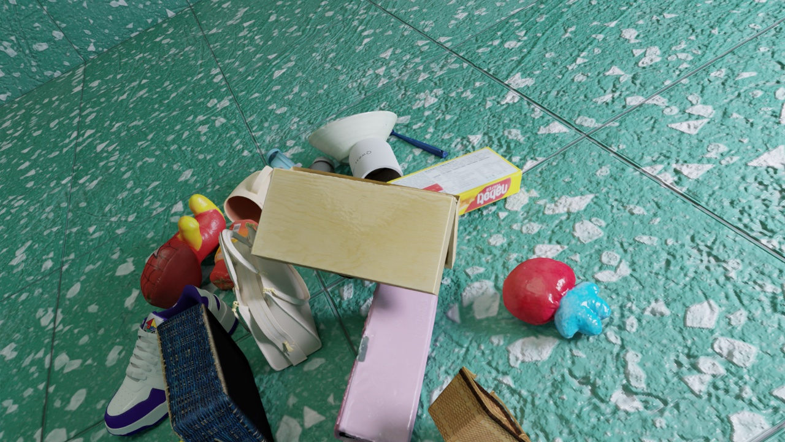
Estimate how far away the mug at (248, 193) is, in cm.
107.5
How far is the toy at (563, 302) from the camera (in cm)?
70.3
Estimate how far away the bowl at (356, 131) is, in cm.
107.5
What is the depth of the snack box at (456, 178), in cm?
88.0
